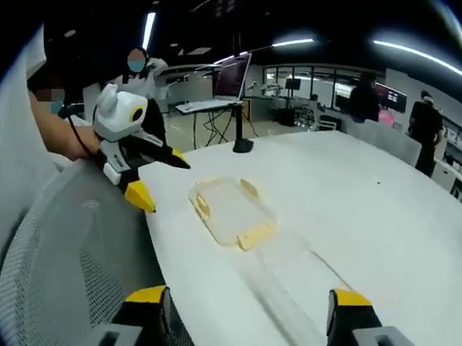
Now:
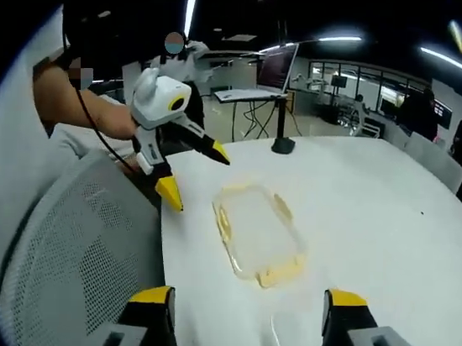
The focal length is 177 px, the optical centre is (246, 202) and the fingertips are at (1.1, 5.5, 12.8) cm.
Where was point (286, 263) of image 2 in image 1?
[260, 228]
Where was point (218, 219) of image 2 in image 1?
[196, 205]
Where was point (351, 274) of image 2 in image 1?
[320, 230]
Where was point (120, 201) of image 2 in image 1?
[102, 208]
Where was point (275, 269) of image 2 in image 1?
[251, 234]
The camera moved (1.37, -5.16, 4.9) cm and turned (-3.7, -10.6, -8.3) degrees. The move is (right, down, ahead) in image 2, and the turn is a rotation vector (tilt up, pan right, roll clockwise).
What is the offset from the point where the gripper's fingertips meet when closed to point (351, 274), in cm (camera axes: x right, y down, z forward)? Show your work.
Match in image 1: (320, 230)
Lens distortion: too large to triangulate
Depth ≈ 20.3 cm
Right of the camera ≈ 14.8 cm
Down from the camera ≈ 10.1 cm
From the fingertips = (right, down, depth) - fingertips = (14.8, 10.1, 20.3) - (1.1, 5.5, 12.8) = (13.7, 4.6, 7.5) cm
Between the fingers? no
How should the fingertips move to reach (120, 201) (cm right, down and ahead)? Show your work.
Match in image 1: (102, 208)
Lens distortion: too large to triangulate
Depth ≈ 21.5 cm
Right of the camera ≈ -18.7 cm
Down from the camera ≈ -0.1 cm
From the fingertips = (right, down, depth) - fingertips = (-18.7, -0.1, 21.5) - (1.1, 5.5, 12.8) = (-19.8, -5.6, 8.7) cm
Between the fingers? no
